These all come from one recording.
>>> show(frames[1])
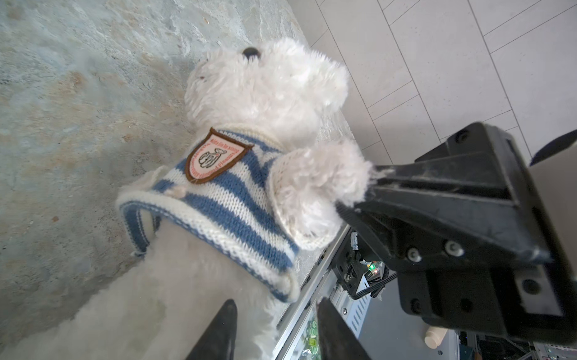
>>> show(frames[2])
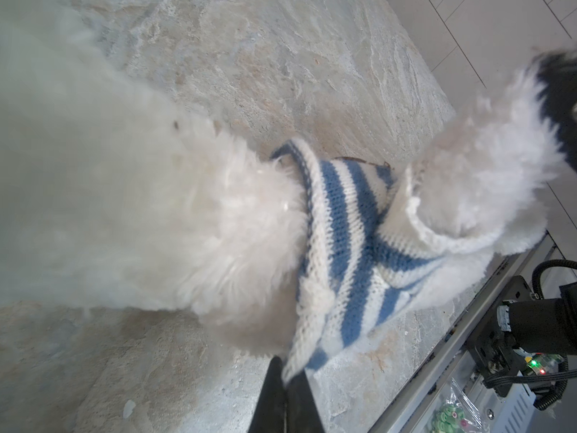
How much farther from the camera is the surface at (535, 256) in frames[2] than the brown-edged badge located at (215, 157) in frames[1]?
14.0 in
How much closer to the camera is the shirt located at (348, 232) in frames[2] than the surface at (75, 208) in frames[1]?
2.7 in
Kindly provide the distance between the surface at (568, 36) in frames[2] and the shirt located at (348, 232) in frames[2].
26.3 in
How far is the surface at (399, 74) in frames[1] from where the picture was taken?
22.6 in
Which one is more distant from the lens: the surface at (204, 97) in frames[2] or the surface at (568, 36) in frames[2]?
the surface at (568, 36) in frames[2]
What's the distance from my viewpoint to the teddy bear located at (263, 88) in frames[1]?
6.2 in
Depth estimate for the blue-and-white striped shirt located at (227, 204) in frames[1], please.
3.9 in
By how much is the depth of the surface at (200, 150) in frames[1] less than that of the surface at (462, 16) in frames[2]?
16.9 in
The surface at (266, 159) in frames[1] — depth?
4.8 in
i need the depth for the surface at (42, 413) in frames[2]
5.4 in
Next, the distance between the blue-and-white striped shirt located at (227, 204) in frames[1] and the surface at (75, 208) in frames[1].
6.1 in
